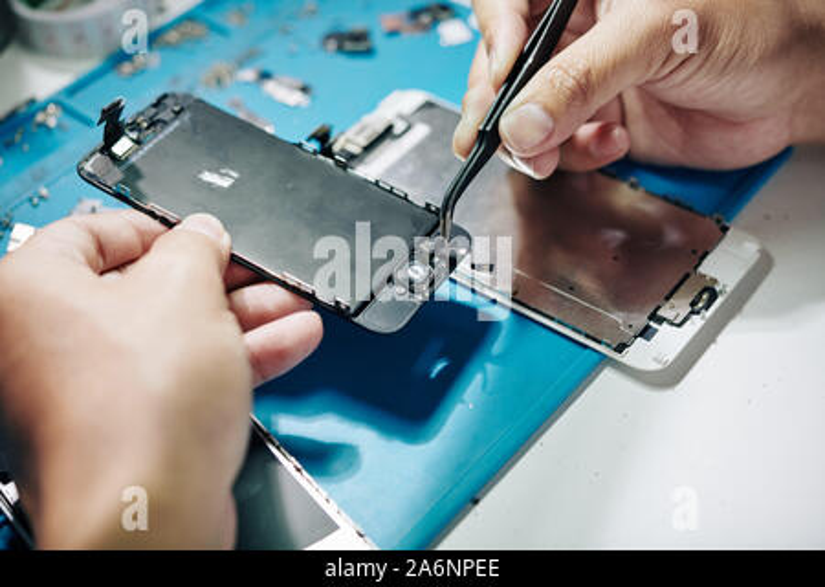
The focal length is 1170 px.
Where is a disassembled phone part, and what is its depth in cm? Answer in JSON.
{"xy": [565, 237], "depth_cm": 33.0}
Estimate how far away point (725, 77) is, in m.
0.327
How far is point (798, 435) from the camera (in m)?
0.294
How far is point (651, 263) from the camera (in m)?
0.324
